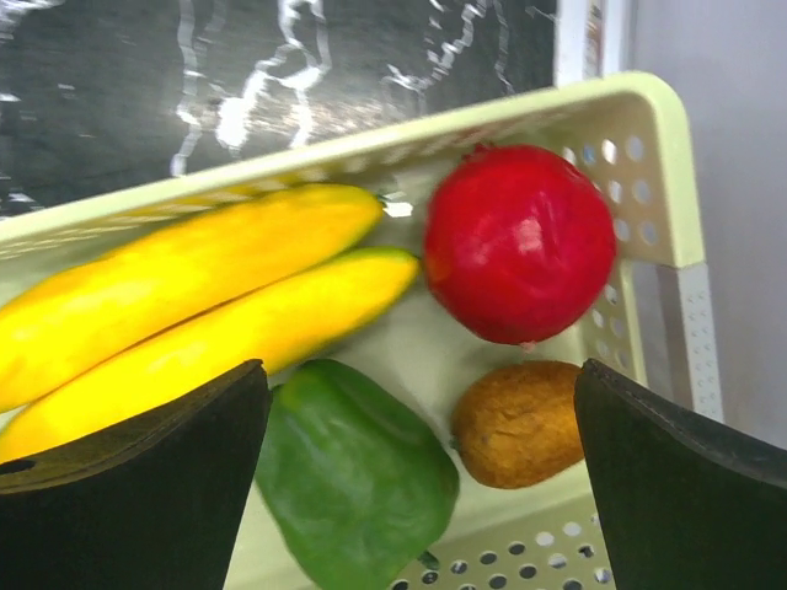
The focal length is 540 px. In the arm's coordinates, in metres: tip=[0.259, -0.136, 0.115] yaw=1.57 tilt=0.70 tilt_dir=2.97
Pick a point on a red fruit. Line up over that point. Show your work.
Red fruit: at (519, 242)
Going straight down, the gripper lands at: (389, 303)
Error right in the image ≈ 0.039 m
Error up in the image ≈ 0.032 m
Image right, in the arm's axes = (cos(yaw), sin(yaw)) = (cos(1.57), sin(1.57)) = (0.001, 1.000)
Image up, in the arm's axes = (-sin(yaw), cos(yaw)) = (-1.000, 0.001)
Move = error right × image right + error up × image up = 0.039 × (0.001, 1.000) + 0.032 × (-1.000, 0.001) = (-0.032, 0.039) m
Target = tip + move = (0.259, -0.136) + (-0.032, 0.039) = (0.227, -0.097) m
Length of the move = √((-0.032)² + 0.039²) = 0.050 m
Lined up already (within 0.02 m)? 0.050 ≥ 0.02, so no
